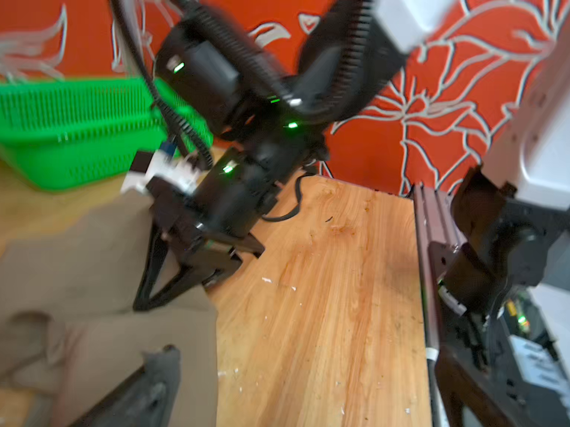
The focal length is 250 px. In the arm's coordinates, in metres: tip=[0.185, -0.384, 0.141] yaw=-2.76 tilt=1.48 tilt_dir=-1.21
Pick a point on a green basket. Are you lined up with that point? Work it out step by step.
Green basket: at (62, 128)
Where the gripper would land if it went straight down: below the picture
Offset right in the picture ≈ -0.311 m
Offset up in the picture ≈ 0.273 m
Picture right, in the arm's axes = (cos(yaw), sin(yaw)) = (cos(-2.76), sin(-2.76)) = (-0.928, -0.372)
Picture up, in the arm's axes = (-sin(yaw), cos(yaw)) = (0.372, -0.928)
Move = offset right · picture right + offset up · picture up = -0.311 · (-0.928, -0.372) + 0.273 · (0.372, -0.928) = (0.390, -0.138) m
Target = tip + move = (0.185, -0.384) + (0.390, -0.138) = (0.575, -0.522) m
Length of the move = √(0.390² + (-0.138)²) = 0.414 m
Lined up (within 0.02 m)? 0.414 ≥ 0.02, so no
